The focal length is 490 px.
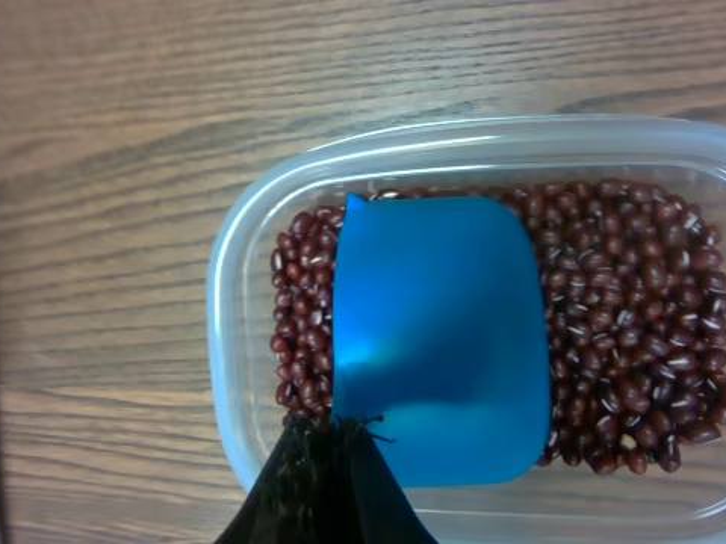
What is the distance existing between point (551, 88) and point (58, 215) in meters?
0.217

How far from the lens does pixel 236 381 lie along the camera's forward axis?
143mm

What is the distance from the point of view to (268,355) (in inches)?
6.12

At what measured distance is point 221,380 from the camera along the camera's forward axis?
14.1cm

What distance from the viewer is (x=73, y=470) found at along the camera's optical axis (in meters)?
0.233

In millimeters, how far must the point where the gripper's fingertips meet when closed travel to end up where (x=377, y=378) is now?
24

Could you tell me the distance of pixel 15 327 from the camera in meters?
0.228

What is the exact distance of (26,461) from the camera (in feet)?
0.773

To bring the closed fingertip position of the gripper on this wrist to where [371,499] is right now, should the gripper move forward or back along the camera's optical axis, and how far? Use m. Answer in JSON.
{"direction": "back", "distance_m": 0.031}

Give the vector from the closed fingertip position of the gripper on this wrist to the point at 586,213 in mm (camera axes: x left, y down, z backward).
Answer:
(-72, -52, -56)

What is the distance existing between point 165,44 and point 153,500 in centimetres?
20.8

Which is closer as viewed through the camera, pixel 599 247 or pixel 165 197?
pixel 599 247

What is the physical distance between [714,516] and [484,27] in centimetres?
20.5

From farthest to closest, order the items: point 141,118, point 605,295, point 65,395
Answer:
point 65,395, point 141,118, point 605,295

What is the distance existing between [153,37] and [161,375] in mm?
149

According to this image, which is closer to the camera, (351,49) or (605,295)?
(605,295)

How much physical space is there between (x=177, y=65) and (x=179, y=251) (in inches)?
3.12

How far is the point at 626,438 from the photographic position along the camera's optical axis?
147mm

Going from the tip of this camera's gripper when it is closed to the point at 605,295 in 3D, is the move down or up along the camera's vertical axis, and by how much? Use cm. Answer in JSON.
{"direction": "up", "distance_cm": 2.7}

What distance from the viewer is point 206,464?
222mm

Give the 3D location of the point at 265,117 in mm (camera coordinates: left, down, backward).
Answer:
(40, -64, -201)

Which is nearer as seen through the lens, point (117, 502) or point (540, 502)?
point (540, 502)

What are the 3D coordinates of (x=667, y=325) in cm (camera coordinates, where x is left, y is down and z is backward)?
(-8.8, 1.6, -14.6)

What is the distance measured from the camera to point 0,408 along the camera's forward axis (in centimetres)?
23.4

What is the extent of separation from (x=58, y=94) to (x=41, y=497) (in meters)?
0.196

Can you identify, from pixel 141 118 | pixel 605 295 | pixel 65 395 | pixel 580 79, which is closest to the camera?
pixel 605 295

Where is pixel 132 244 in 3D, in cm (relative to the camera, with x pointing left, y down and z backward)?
(10.3, -1.3, -21.5)
